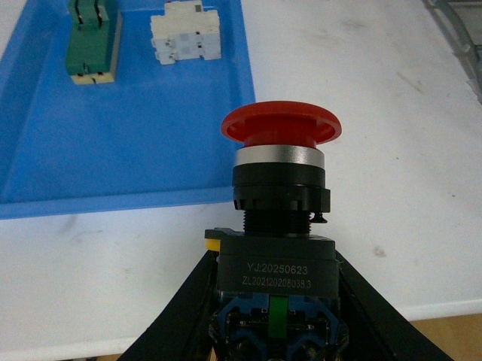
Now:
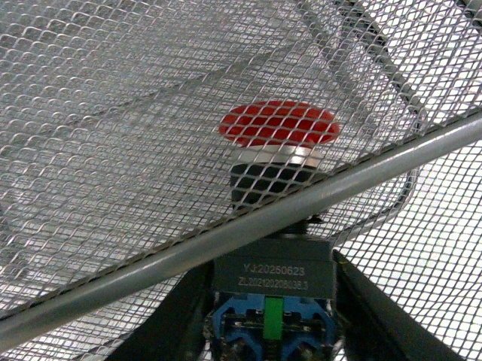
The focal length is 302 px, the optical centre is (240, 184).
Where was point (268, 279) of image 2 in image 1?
moved
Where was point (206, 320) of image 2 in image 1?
on the gripper
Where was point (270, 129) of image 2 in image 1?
moved
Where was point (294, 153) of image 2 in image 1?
moved
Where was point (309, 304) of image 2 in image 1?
moved
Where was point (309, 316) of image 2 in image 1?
moved
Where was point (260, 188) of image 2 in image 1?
moved
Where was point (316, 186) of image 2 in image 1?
moved
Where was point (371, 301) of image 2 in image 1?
on the gripper
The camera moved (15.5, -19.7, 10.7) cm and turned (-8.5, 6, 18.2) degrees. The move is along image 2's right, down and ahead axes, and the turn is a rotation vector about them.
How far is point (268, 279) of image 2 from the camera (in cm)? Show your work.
Same point in image 1: it moved, so can't triangulate
Estimated depth ≈ 7.4 cm
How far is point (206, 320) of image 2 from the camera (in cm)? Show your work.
Same point in image 1: it moves with the camera, so can't triangulate
Estimated depth ≈ 7.9 cm
